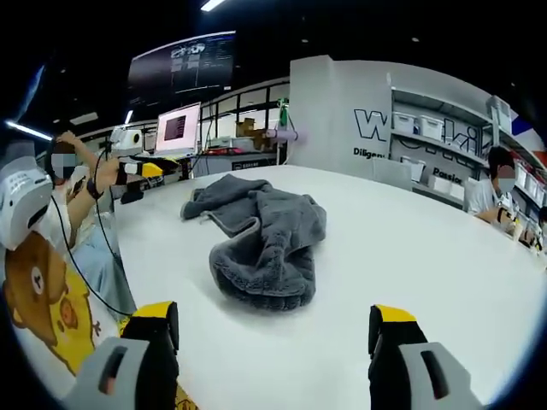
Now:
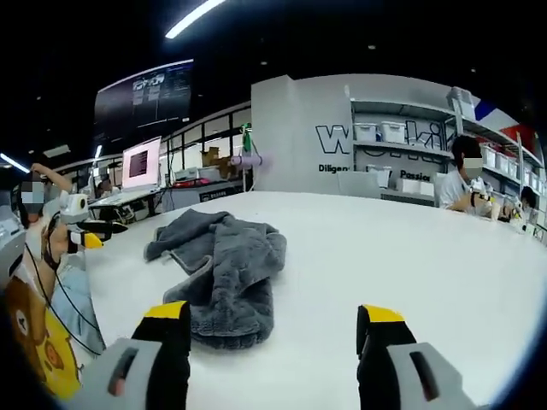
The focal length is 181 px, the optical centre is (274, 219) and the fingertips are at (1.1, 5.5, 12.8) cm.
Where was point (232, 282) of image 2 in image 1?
[285, 242]
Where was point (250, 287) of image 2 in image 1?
[295, 251]
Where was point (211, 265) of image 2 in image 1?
[259, 226]
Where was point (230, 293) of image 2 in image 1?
[282, 252]
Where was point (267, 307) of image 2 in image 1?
[310, 272]
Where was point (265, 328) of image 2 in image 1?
[309, 291]
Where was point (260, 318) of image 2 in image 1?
[305, 281]
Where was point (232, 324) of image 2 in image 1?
[283, 283]
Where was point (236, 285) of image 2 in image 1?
[286, 247]
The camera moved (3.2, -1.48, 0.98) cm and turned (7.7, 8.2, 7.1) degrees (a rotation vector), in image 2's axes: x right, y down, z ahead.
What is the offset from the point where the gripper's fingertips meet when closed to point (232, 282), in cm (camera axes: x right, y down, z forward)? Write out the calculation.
Match in image 1: (285, 242)
Lens distortion: too large to triangulate
Depth by eye ≈ 17.2 cm
Right of the camera ≈ -4.3 cm
Down from the camera ≈ 6.4 cm
Offset = (right, down, depth) − fingertips = (-4.3, 6.4, 17.2) − (1.1, 5.5, 12.8) = (-5.4, 0.9, 4.4) cm
Is that point where the fingertips would close? no
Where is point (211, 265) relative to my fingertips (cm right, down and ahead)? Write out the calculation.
Match in image 1: (259, 226)
Lens distortion: too large to triangulate
Depth by eye ≈ 21.7 cm
Right of the camera ≈ -8.1 cm
Down from the camera ≈ 5.9 cm
Offset = (right, down, depth) − fingertips = (-8.1, 5.9, 21.7) − (1.1, 5.5, 12.8) = (-9.2, 0.4, 8.9) cm
Is that point where the fingertips would close? no
